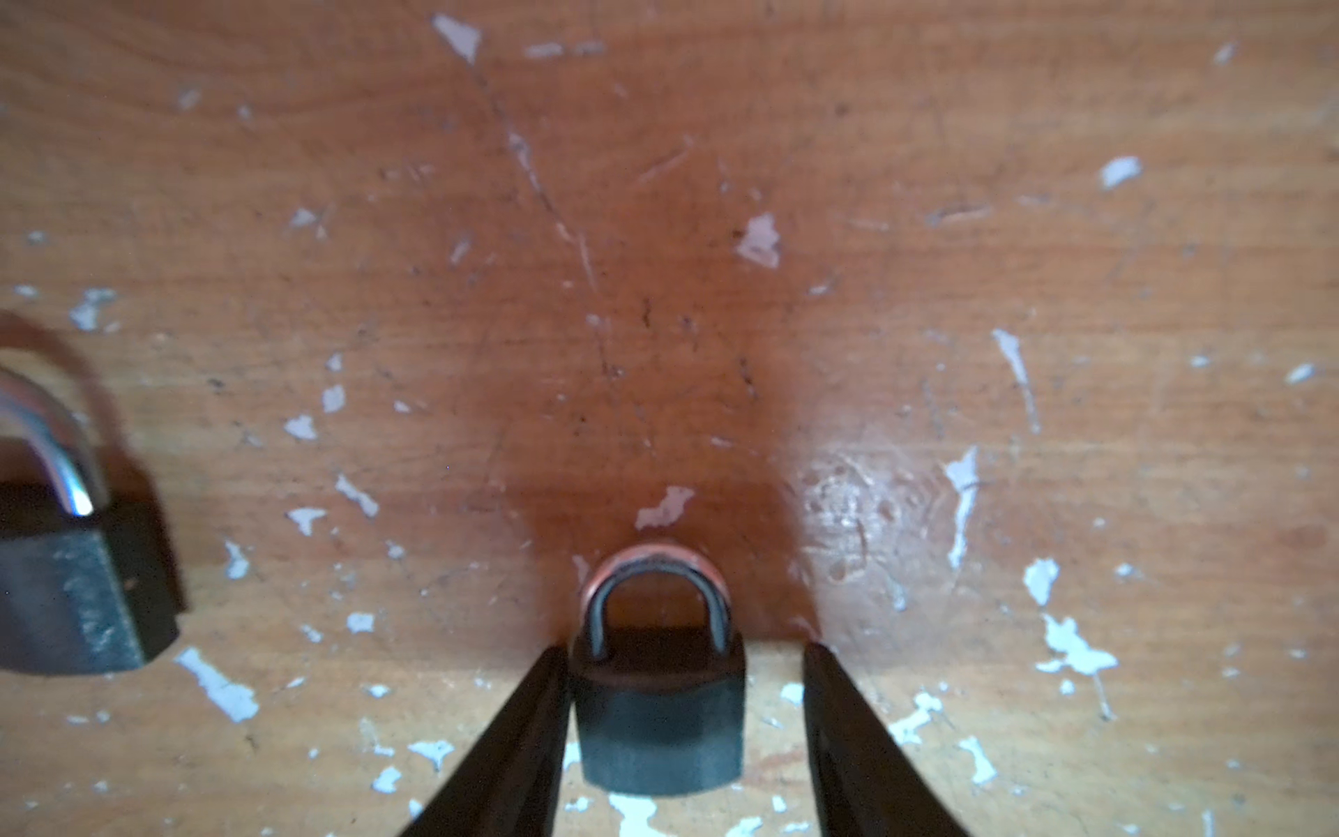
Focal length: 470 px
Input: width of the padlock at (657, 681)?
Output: 3.2cm
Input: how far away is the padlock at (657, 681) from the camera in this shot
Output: 8.2cm
